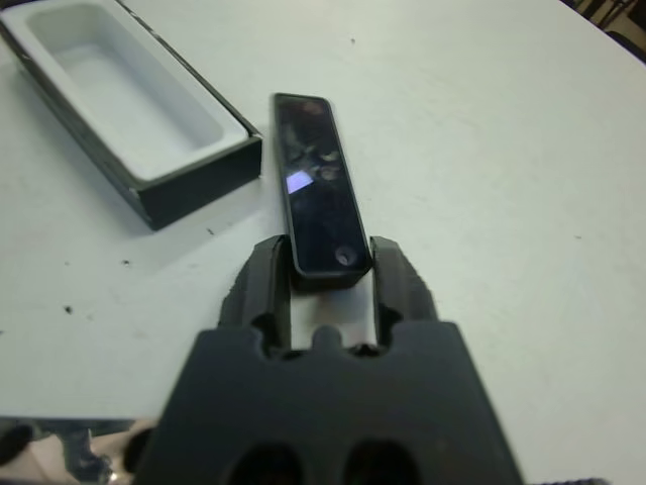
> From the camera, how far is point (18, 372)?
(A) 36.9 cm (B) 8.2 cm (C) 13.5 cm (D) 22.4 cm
(B)
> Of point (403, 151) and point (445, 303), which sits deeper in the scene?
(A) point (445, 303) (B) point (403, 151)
(B)
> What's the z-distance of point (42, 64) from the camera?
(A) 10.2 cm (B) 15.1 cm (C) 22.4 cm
(A)
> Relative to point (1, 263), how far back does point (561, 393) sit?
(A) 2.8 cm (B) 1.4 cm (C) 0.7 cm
(A)
